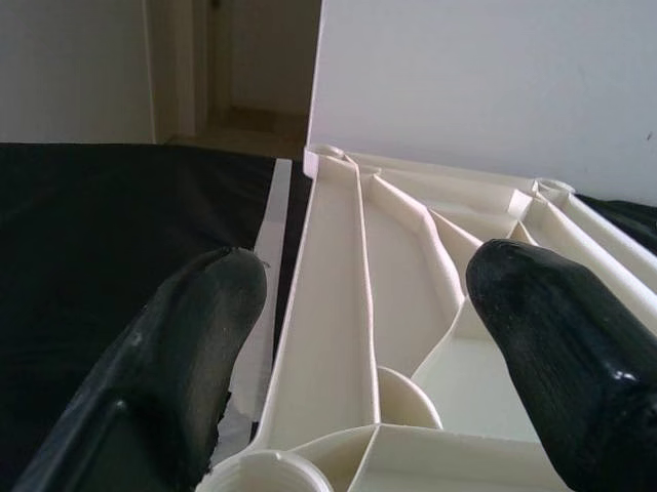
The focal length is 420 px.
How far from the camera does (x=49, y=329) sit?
0.232m

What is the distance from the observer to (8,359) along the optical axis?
0.686 feet

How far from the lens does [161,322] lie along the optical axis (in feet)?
0.212

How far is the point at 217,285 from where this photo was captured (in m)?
0.077

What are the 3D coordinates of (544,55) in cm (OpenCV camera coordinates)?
(30.7, -27.3, 60.3)

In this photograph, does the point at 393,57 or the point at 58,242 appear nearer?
the point at 58,242

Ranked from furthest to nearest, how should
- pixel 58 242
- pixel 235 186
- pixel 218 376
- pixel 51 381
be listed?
pixel 235 186 > pixel 58 242 > pixel 51 381 > pixel 218 376

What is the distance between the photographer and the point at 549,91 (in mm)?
625

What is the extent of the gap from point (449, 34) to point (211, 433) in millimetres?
635

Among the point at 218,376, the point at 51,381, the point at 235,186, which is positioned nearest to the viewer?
the point at 218,376

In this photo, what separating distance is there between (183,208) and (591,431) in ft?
1.318

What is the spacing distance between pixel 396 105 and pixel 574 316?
60.4cm

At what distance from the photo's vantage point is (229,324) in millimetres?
82

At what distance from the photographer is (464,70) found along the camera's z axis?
0.607m

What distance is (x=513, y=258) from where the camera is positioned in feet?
0.281

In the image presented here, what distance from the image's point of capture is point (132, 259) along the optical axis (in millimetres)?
312

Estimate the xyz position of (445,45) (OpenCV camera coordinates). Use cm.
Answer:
(15.9, -28.2, 59.1)

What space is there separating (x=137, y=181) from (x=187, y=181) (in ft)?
0.173

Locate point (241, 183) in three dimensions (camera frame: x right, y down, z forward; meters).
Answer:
(-0.109, -0.070, 0.495)

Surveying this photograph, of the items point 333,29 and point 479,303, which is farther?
point 333,29

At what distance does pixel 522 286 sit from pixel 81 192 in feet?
1.398

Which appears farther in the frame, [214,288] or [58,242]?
[58,242]

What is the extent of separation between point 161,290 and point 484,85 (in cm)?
64.9
